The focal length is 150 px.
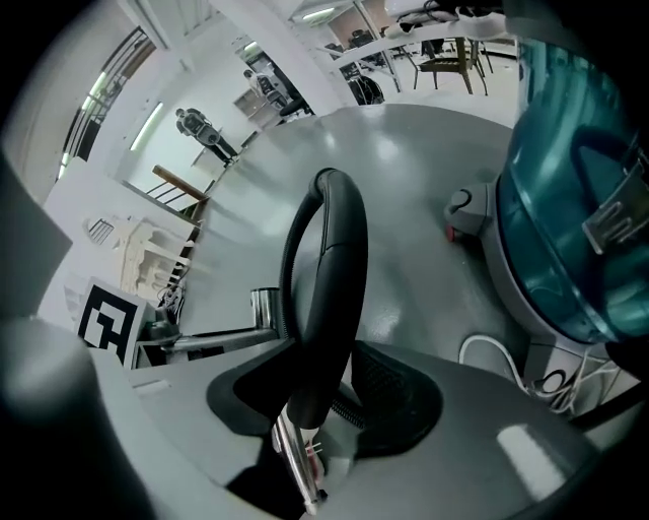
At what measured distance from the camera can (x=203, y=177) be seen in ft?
9.77

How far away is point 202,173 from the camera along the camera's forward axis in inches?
114.56

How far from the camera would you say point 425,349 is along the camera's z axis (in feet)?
0.69

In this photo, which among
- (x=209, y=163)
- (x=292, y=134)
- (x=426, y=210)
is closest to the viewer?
(x=426, y=210)

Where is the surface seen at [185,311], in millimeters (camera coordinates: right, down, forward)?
(-1225, 425, 1032)

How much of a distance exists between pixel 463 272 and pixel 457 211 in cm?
11.1

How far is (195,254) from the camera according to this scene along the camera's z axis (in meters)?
1.41

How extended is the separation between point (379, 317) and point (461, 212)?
0.23 metres

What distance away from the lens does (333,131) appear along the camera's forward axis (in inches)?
26.49

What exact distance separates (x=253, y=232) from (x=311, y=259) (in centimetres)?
44.1

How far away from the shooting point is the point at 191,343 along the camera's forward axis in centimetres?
8.6

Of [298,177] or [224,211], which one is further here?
[224,211]

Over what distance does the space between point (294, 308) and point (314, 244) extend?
0.619 ft

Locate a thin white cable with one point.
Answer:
(498, 339)

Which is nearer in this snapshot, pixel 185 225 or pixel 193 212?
pixel 185 225

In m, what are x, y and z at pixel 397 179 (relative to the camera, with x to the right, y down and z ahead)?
(0.194, -0.225, 0.361)

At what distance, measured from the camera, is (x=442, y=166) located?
0.30m

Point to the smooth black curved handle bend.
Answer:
(340, 254)

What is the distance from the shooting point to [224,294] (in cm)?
66.1
